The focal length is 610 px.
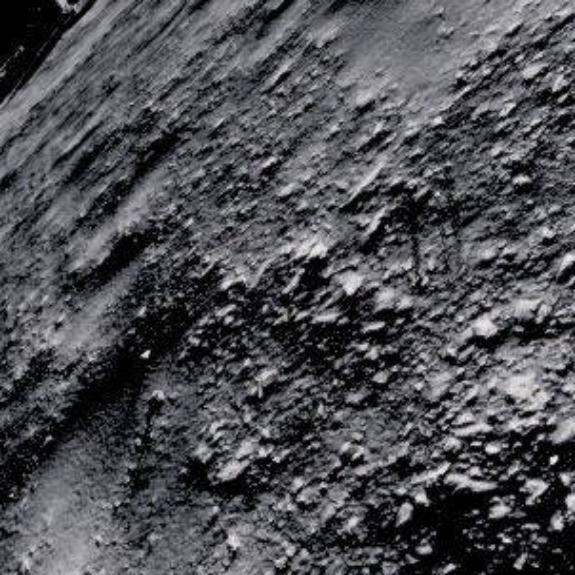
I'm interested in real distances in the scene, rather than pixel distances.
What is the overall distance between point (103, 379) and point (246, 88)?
1.93 m

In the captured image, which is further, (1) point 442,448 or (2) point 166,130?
(2) point 166,130

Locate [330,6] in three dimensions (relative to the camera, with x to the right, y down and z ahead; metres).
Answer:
(0.25, -1.69, 3.44)

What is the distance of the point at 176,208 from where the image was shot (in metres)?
3.59

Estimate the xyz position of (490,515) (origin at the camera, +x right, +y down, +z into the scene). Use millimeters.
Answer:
(397, 430, 1220)

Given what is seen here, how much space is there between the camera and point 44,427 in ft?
10.9

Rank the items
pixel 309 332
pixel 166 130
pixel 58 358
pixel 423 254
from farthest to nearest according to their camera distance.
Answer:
pixel 166 130 > pixel 58 358 > pixel 309 332 > pixel 423 254

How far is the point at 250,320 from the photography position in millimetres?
2297

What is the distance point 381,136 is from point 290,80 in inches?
49.3

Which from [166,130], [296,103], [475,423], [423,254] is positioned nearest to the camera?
[475,423]

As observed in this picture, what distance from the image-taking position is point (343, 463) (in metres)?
1.59

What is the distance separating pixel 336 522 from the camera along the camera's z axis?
1524 millimetres

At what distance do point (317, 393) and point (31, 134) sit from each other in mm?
13253

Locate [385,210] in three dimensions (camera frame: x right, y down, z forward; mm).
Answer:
(328, -259, 1976)

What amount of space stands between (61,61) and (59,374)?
25.4 metres

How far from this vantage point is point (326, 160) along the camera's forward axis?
2473mm

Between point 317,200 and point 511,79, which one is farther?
point 317,200

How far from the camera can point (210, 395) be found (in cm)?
225

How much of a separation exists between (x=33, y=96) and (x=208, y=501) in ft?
79.9

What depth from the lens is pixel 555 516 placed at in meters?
1.12

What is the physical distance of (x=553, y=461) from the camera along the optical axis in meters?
1.10

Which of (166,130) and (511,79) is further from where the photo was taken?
(166,130)

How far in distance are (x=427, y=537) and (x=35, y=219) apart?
634cm
